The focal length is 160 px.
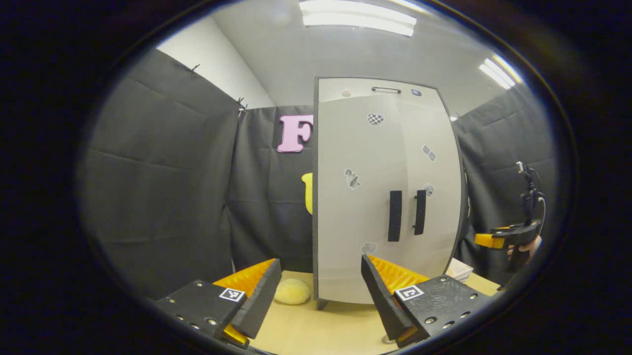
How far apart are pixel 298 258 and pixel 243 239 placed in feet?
1.182

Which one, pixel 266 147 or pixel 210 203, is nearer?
pixel 210 203

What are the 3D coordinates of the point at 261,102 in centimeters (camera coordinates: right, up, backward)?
(-64.5, 106.4, -159.7)

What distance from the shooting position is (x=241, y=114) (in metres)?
1.019

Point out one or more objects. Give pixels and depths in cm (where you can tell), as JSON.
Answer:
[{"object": "cabinet", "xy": [385, 192], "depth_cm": 35.4}, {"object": "worktop", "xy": [321, 330]}, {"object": "small box", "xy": [459, 269]}]

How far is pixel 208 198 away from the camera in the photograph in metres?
0.719

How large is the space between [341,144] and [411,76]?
1.983m

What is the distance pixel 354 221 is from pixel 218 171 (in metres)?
0.837

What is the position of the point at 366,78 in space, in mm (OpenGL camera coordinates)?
(181, 413, -431)

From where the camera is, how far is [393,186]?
35.0 centimetres

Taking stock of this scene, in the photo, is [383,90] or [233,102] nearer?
[383,90]

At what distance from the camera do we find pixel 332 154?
407 millimetres

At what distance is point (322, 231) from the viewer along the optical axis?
0.392m

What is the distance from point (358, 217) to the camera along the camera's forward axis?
1.207 feet

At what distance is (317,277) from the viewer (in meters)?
0.380

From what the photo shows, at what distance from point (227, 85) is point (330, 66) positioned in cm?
113.8

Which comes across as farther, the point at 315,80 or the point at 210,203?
the point at 210,203
